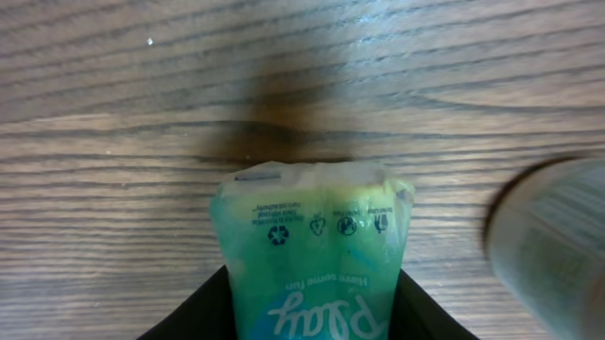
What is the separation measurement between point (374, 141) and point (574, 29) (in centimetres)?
8.0

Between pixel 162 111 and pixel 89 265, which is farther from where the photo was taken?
pixel 89 265

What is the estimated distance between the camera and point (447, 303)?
0.145 metres

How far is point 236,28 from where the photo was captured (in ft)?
0.361

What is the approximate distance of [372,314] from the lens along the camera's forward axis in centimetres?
7.4

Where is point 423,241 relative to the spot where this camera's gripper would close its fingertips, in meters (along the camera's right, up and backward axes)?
(0.054, 0.003, -0.040)

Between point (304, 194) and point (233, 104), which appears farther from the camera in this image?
point (233, 104)

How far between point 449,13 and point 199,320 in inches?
4.79

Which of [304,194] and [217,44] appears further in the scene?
[217,44]

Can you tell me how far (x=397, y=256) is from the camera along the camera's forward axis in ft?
0.253

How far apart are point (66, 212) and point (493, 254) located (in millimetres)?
185

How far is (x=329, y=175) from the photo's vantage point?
83 mm

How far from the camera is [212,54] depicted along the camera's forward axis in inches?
4.44

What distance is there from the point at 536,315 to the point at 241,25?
0.501ft

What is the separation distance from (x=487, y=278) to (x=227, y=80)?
0.470ft

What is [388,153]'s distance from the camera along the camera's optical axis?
0.405ft

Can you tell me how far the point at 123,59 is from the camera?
113 millimetres

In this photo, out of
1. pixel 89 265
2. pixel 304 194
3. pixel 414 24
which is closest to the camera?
pixel 304 194

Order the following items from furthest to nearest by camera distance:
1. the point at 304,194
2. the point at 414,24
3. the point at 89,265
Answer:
the point at 89,265 → the point at 414,24 → the point at 304,194

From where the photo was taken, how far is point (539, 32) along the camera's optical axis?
109 millimetres

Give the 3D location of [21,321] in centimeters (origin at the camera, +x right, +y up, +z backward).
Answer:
(-13.9, -7.4, -15.0)

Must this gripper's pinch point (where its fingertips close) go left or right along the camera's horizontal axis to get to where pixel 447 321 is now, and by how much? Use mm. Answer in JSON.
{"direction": "right", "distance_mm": 29}

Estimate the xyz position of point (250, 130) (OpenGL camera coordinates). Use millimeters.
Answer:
(-21, 16, -121)

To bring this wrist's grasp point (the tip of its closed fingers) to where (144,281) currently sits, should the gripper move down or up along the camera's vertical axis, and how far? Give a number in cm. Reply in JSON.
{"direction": "down", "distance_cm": 1.8}

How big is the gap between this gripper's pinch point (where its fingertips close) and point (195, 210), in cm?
6.1

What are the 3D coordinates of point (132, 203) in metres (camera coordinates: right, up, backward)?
(-0.073, -0.014, -0.131)

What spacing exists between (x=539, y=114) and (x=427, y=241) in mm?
67
